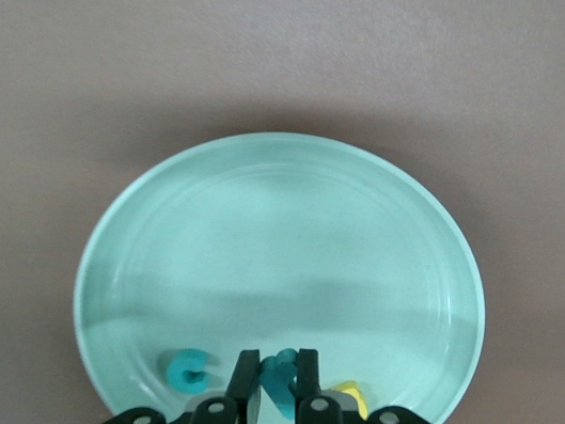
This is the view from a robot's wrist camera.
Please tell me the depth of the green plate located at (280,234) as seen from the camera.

21.1 cm

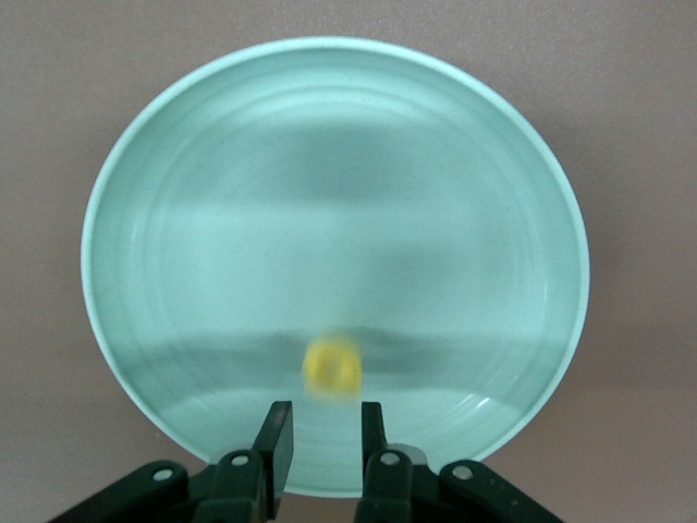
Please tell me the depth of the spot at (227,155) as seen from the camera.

16.5 cm

